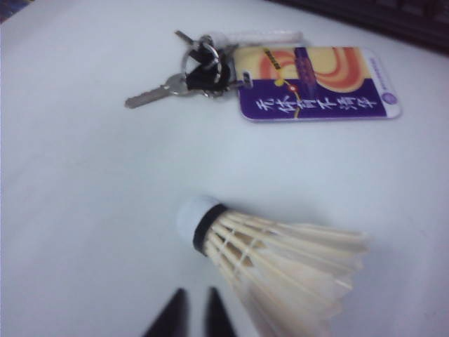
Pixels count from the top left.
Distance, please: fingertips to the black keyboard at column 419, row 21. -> ~25.3cm.
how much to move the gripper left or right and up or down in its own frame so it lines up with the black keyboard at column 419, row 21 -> Right by 14.7cm, up by 6.1cm.
